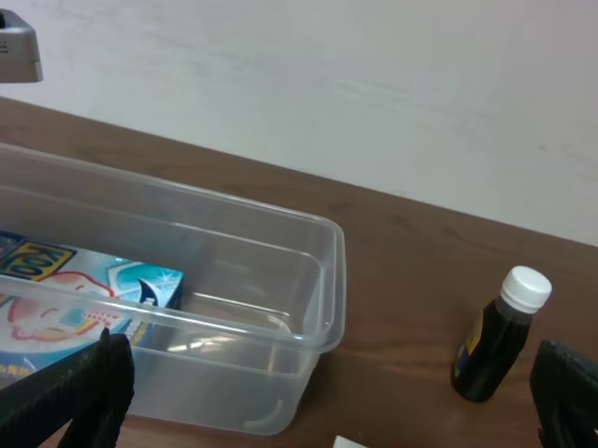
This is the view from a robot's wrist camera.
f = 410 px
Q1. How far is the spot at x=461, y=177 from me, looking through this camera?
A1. 0.586 m

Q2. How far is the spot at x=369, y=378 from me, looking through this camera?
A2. 0.313 m

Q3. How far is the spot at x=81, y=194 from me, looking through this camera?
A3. 0.317 m

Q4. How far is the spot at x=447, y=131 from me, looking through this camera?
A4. 0.556 m

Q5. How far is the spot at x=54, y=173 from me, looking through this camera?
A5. 0.312 m

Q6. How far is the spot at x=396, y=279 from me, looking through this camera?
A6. 0.434 m

